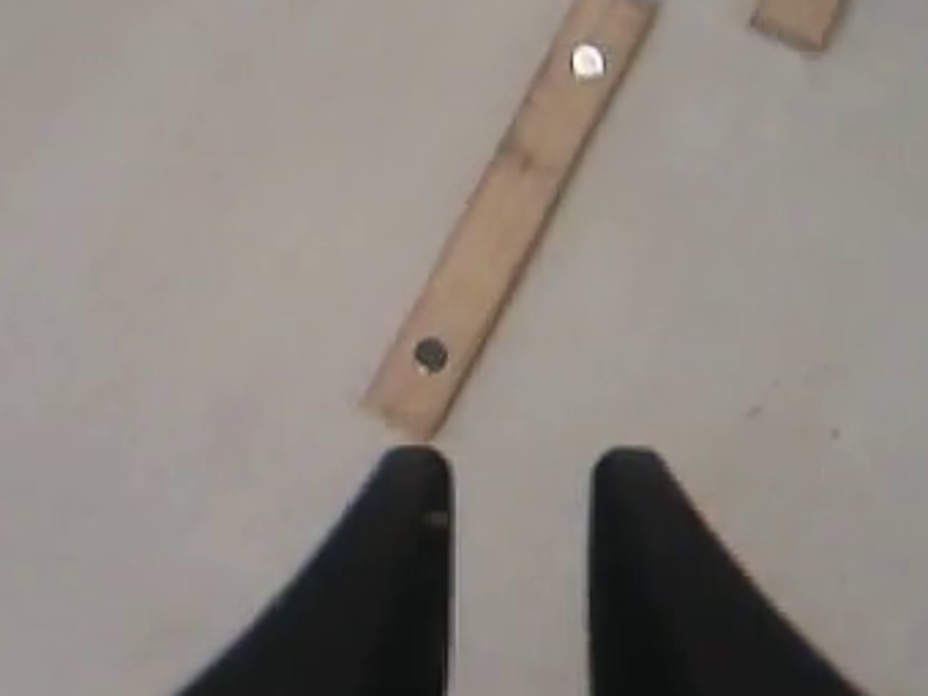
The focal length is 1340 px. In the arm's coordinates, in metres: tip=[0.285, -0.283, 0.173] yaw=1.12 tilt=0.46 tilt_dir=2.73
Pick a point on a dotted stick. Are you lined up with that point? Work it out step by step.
Dotted stick: at (511, 208)
Where the gripper would land: (530, 408)
Offset right in the image: about -0.005 m
Offset up in the image: about 0.044 m
Image right, in the arm's axes = (cos(yaw), sin(yaw)) = (cos(1.12), sin(1.12)) = (0.436, 0.900)
Image up, in the arm's axes = (-sin(yaw), cos(yaw)) = (-0.900, 0.436)
Move = offset right * image right + offset up * image up = -0.005 * (0.436, 0.900) + 0.044 * (-0.900, 0.436) = (-0.042, 0.015) m
New position = tip + move = (0.285, -0.283) + (-0.042, 0.015) = (0.243, -0.268) m
Length of the move = sqrt((-0.042)^2 + 0.015^2) = 0.045 m
Lined up (within 0.02 m)? 0.045 >= 0.02, so no
